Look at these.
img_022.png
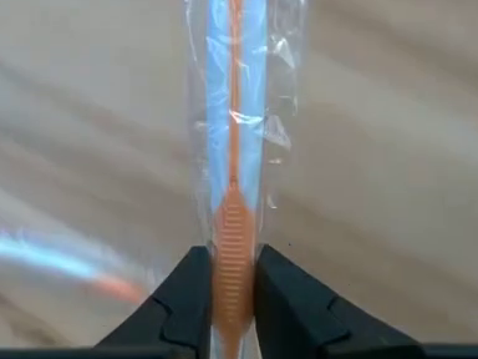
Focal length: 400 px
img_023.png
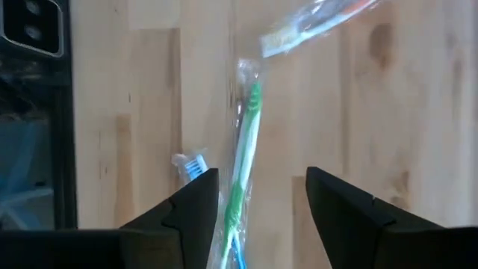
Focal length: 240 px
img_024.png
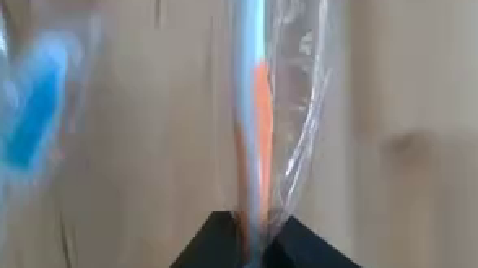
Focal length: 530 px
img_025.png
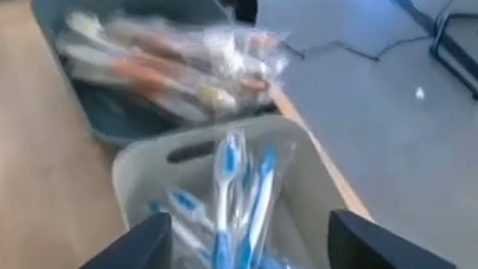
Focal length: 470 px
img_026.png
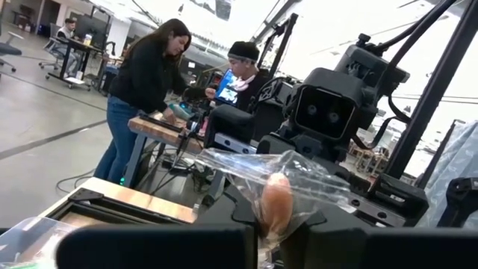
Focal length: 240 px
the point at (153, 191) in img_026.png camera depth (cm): 229
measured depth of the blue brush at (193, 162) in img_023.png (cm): 19
